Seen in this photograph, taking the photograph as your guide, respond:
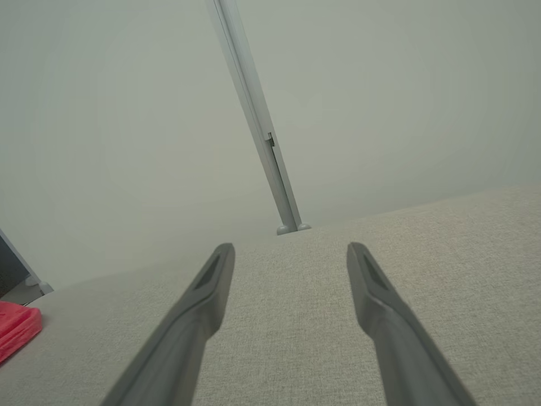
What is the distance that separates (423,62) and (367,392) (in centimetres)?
63.6

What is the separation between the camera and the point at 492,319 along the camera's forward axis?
19.8 centimetres

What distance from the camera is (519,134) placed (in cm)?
58.7

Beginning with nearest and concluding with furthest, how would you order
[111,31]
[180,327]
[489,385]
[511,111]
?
[180,327] → [489,385] → [511,111] → [111,31]

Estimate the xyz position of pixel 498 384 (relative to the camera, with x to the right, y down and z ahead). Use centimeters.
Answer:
(14.7, 11.7, 15.7)

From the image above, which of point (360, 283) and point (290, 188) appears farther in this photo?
point (290, 188)

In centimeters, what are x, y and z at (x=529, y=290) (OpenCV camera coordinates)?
(21.9, 7.3, 21.1)

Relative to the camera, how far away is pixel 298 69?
0.63 metres

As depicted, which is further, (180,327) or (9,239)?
(9,239)

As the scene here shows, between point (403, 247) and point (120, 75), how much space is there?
74.8 cm

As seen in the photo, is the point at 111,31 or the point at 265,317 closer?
the point at 265,317

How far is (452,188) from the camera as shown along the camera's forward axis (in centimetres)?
66.1

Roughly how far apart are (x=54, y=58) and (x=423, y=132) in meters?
0.91

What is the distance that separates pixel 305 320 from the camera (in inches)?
10.16

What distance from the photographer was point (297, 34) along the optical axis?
608 millimetres

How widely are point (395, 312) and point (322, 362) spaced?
0.563 feet

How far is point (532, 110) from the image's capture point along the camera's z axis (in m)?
0.56

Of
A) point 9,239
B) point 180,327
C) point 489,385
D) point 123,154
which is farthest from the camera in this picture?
point 9,239

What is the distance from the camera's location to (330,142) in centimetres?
67.7

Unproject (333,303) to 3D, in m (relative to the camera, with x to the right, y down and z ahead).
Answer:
(0.063, 0.101, 0.267)

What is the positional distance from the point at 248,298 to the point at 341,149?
476mm

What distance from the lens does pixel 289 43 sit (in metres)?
0.62

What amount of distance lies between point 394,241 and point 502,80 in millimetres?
497
